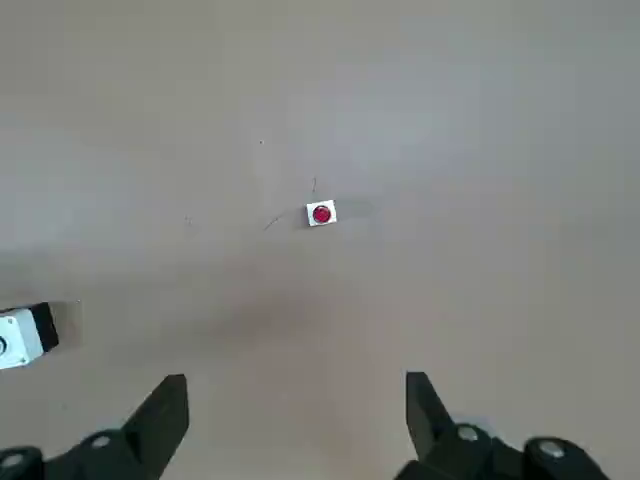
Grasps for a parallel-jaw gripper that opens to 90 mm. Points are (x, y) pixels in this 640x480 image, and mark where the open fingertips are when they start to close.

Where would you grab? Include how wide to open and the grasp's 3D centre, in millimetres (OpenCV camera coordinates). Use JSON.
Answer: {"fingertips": [[318, 194], [325, 229]], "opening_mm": 48, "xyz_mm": [1, -40, 528]}

